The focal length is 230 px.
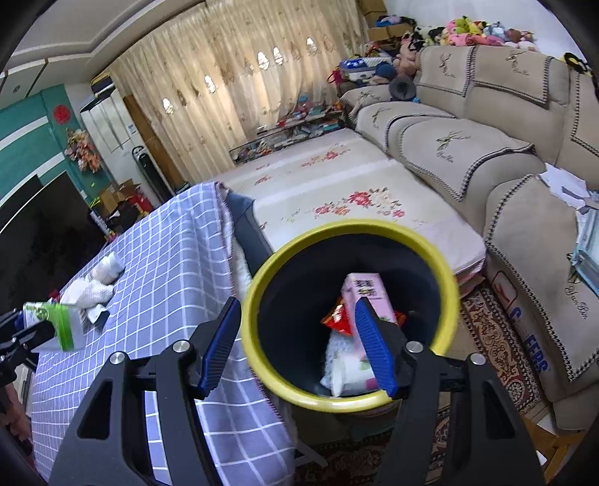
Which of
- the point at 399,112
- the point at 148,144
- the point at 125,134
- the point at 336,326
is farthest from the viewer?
the point at 148,144

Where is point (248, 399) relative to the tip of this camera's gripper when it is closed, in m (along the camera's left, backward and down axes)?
(0.046, -0.045, 0.107)

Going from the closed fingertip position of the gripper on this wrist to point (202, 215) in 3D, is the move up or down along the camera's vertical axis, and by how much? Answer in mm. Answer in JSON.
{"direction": "up", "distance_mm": 89}

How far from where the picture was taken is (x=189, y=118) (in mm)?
2199

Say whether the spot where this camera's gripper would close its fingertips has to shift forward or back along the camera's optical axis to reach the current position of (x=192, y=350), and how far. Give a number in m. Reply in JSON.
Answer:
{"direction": "back", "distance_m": 0.059}

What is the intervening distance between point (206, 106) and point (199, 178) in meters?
0.923

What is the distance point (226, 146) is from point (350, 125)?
4.790 ft

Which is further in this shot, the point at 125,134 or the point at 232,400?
the point at 125,134

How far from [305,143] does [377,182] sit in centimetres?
117.6

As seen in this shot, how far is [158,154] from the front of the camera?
7.214ft

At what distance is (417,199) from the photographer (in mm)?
994

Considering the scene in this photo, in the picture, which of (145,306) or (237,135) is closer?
(145,306)

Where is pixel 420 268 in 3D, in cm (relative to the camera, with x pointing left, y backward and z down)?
(-14.5, -24.4, 2.9)

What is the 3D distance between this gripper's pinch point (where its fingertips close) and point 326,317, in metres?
0.229

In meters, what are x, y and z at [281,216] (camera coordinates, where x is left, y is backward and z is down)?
(0.089, -1.281, -0.159)

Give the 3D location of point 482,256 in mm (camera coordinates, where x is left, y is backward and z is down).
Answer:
(-691, -657, 45)

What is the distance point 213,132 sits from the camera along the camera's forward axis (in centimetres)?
237.6

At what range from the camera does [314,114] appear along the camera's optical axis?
7.140 feet

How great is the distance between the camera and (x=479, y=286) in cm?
75.2

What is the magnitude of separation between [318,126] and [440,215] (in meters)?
1.758

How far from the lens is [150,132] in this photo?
6.935ft

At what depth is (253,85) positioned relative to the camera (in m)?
2.130

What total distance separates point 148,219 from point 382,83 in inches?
81.84

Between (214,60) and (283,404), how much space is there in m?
2.916

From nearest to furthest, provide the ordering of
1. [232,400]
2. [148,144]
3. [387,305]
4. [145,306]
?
[232,400] → [145,306] → [387,305] → [148,144]

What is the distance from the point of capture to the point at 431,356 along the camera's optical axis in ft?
0.213

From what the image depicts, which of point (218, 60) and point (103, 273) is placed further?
point (218, 60)
